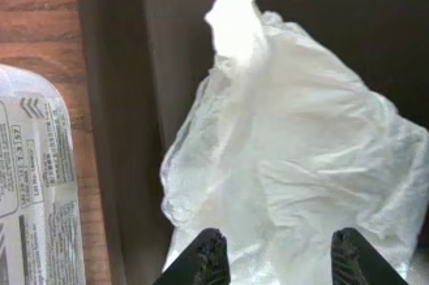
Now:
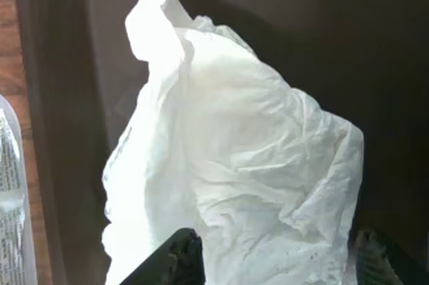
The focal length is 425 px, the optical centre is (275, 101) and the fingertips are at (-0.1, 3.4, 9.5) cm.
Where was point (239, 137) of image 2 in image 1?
[318, 138]
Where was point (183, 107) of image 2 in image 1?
[258, 106]
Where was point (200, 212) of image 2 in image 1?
[269, 212]
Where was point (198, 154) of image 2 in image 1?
[273, 153]
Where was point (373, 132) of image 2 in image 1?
out of view
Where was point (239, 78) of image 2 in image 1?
[320, 79]
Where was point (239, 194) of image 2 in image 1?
[313, 196]
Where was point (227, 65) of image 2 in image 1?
[308, 65]
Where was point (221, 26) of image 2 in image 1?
[289, 23]
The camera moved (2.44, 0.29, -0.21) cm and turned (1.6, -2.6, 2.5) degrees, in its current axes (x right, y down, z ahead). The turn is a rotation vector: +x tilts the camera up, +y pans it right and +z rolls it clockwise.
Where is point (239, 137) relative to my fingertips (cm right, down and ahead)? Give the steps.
In image 1: (318, 138)
Lens distortion: small
Corrected for the turn = (318, 138) rotated by (-1.6, 2.6, -2.5) degrees = (340, 148)
Parallax in x = 340 - 239 = 101 px
Pixels from centre = 340 - 275 = 65 px
Depth = (focal length * move right - pixels from centre * move ahead) / parallax = (425 * 2.44 - 65 * (-0.21)) / 101 = (1037 - (-13.65)) / 101 = 1050.65 / 101 = 10.4 cm
Right of the camera = (x - centre x) * depth / focal length = (239 - 275) * 10.4 / 425 = -0.9 cm
Down from the camera = (y - centre y) * depth / focal length = (137 - 101) * 10.4 / 425 = 0.9 cm
Offset = (right, down, depth) - fingertips = (-0.9, 0.9, 10.4) - (-0.1, 3.4, 9.5) = (-0.8, -2.5, 0.9) cm
Is that point where the fingertips would close? no
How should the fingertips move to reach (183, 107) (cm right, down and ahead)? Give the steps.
In image 1: (258, 106)
Lens distortion: small
Corrected for the turn = (258, 106) rotated by (-1.6, 2.6, -2.5) degrees = (278, 118)
Parallax in x = 278 - 183 = 95 px
Pixels from centre = 278 - 275 = 3 px
Depth = (focal length * move right - pixels from centre * move ahead) / parallax = (425 * 2.44 - 3 * (-0.21)) / 95 = (1037 - (-0.63)) / 95 = 1037.63 / 95 = 10.9 cm
Right of the camera = (x - centre x) * depth / focal length = (183 - 275) * 10.9 / 425 = -2.4 cm
Down from the camera = (y - centre y) * depth / focal length = (107 - 101) * 10.9 / 425 = 0.2 cm
Offset = (right, down, depth) - fingertips = (-2.4, 0.2, 10.9) - (-0.1, 3.4, 9.5) = (-2.3, -3.2, 1.4) cm
Is that point where the fingertips would close? no
